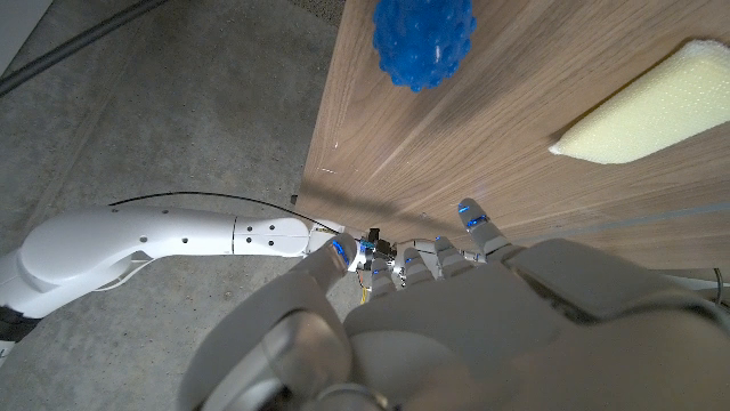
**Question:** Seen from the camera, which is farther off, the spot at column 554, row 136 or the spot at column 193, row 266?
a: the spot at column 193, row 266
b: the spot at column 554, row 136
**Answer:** a

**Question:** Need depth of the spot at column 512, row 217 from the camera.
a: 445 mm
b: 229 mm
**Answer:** a

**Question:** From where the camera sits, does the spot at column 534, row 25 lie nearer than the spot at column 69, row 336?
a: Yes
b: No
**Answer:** a

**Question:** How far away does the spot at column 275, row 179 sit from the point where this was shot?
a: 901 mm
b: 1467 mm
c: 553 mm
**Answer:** a

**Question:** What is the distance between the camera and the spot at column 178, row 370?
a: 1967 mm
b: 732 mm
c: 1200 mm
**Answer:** b

